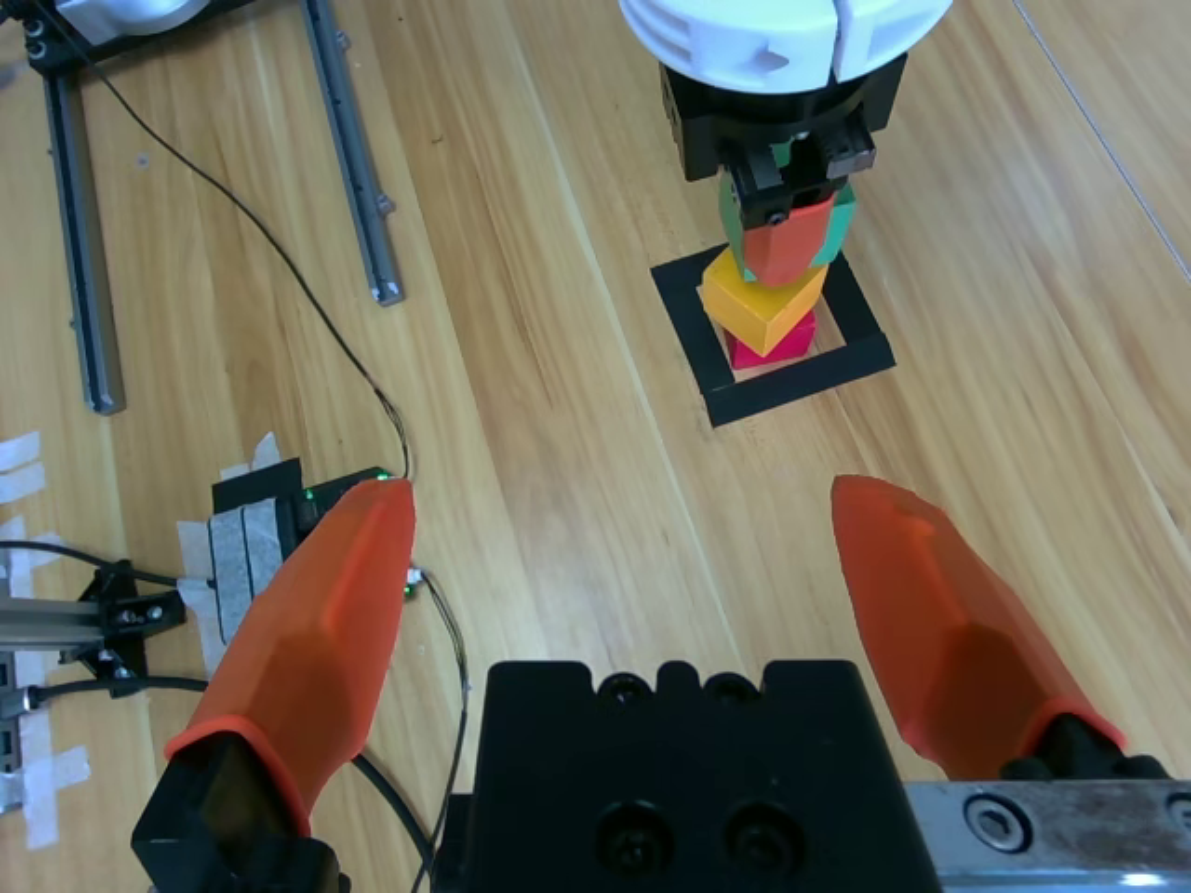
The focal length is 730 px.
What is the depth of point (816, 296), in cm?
34.2
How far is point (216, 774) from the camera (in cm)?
7.9
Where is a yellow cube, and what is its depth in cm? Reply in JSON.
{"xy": [754, 311], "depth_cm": 31.9}
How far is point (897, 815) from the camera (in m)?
0.066
